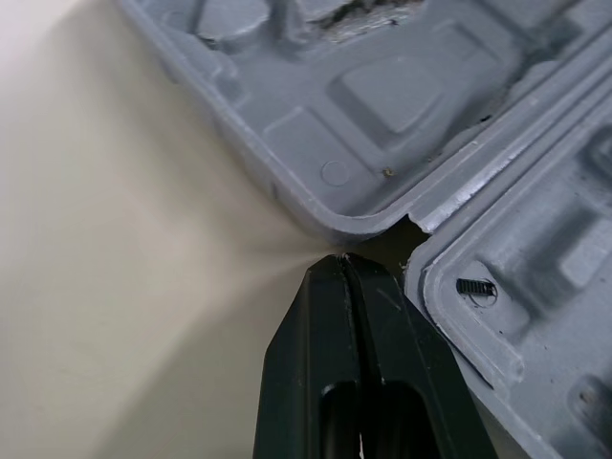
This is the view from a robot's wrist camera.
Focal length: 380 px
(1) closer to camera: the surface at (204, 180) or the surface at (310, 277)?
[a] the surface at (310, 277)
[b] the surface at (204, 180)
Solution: a
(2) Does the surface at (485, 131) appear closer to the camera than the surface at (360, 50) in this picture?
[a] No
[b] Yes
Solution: b
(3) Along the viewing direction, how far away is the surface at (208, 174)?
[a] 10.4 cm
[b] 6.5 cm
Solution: a
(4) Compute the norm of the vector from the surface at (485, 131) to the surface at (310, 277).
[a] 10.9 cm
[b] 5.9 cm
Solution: b
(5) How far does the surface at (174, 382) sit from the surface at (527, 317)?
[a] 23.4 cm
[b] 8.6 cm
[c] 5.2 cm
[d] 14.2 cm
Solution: b
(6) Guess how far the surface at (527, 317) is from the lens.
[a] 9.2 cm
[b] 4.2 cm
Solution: a
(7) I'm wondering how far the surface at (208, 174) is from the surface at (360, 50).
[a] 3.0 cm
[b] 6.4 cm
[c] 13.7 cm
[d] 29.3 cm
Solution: b
